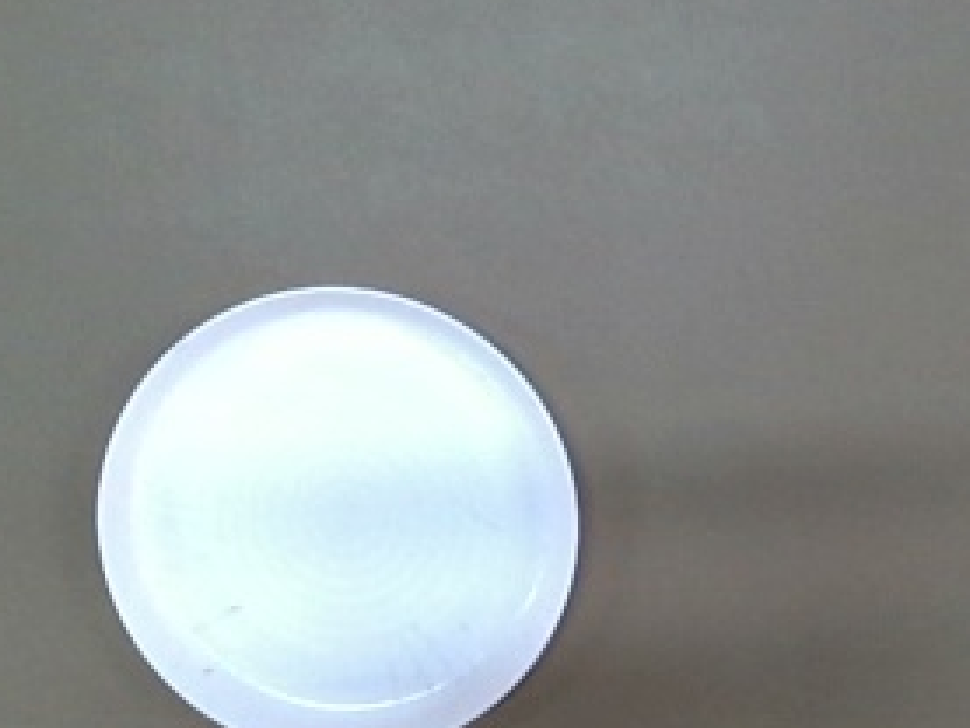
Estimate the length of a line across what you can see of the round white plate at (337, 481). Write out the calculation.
Physical span ≈ 18.4 cm
Edge pixels: (99, 521), (576, 521)
Apparent span = 576 − 99 = 477 px
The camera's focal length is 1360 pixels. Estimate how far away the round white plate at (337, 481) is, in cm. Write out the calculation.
Distance = focal length × physical span / apparent span = 1360 × 18.4 / 477 = 52.5 cm
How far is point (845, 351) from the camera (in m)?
0.530
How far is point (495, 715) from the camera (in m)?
0.553
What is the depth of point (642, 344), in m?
0.529
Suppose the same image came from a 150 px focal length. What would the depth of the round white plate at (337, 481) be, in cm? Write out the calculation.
Distance = focal length × physical span / apparent span = 150 × 18.4 / 477 = 5.8 cm
